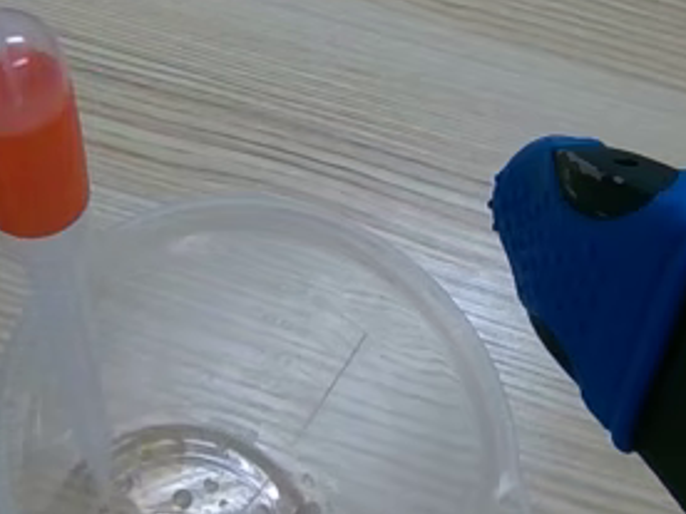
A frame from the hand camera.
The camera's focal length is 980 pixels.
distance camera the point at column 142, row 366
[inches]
That's 9.4 in.

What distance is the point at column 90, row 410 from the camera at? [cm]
It's about 18.2 cm away.

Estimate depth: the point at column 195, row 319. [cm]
Close to 24.9 cm.

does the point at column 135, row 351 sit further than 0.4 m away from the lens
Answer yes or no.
No.

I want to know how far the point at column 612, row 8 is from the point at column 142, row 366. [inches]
It's about 8.1 in.

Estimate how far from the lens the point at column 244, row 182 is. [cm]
Maybe 27.1 cm.

